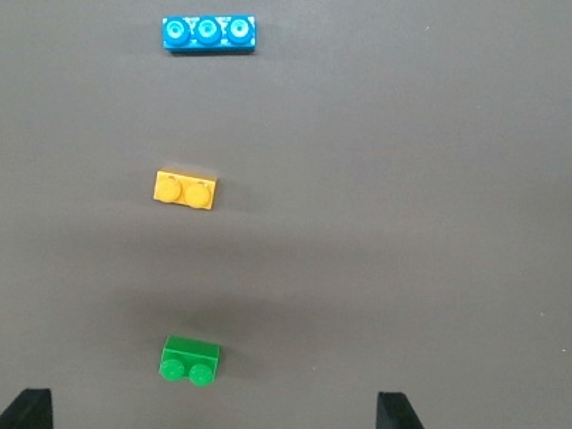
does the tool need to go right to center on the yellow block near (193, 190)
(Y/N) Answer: N.
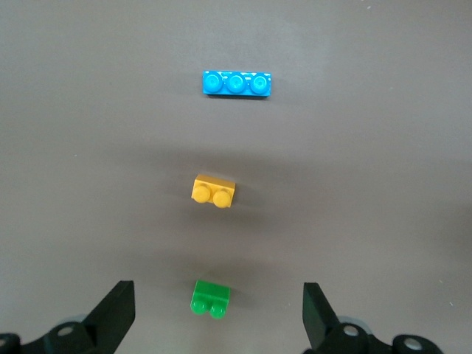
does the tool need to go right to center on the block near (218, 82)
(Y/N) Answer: N.
